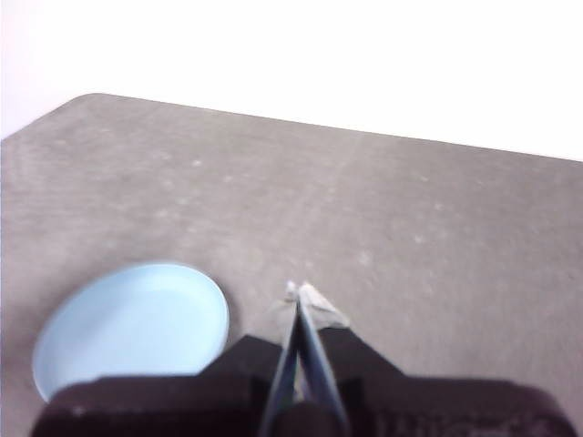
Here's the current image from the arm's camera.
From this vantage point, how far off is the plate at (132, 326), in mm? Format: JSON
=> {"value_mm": 475}
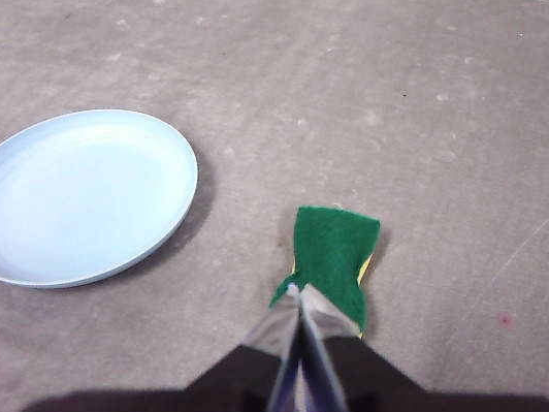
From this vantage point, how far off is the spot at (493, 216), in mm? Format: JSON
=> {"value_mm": 400}
